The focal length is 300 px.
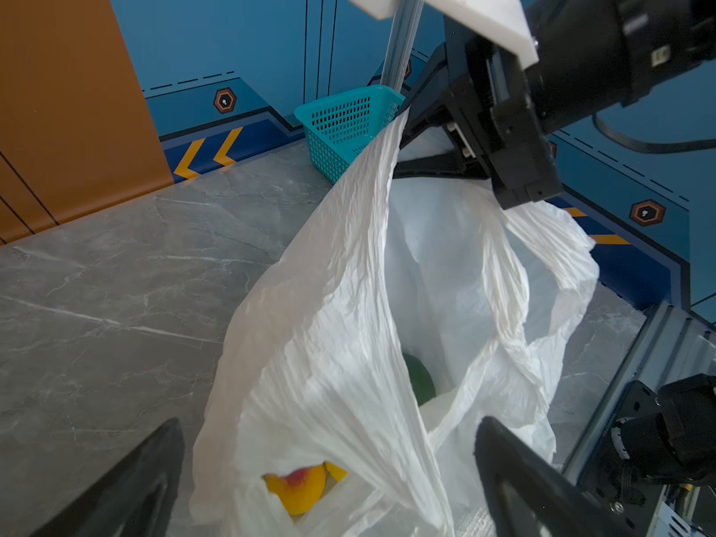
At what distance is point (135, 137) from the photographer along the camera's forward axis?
48.5cm

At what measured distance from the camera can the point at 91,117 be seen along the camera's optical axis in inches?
16.75

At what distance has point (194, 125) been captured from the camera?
54.4cm

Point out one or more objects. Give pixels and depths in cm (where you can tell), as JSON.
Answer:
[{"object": "teal perforated basket", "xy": [346, 126], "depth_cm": 68.6}, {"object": "yellow-red fruit", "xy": [296, 488]}]

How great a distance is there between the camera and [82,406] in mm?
335

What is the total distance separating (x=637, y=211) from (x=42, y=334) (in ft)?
3.140

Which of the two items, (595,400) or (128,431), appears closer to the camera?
(128,431)

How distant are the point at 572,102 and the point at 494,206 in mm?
60

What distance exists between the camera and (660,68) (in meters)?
0.131

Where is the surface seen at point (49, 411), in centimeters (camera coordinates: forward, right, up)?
(32.6, -36.2, -15.7)

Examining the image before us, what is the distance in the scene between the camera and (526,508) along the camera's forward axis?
0.261 ft

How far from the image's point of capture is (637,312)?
584 mm

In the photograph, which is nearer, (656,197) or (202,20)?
(202,20)

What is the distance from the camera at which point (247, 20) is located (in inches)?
19.54

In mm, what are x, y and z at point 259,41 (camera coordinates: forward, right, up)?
(530, -182, 389)

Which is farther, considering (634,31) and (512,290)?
(512,290)

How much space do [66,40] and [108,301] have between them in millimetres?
330

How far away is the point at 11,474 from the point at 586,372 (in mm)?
741
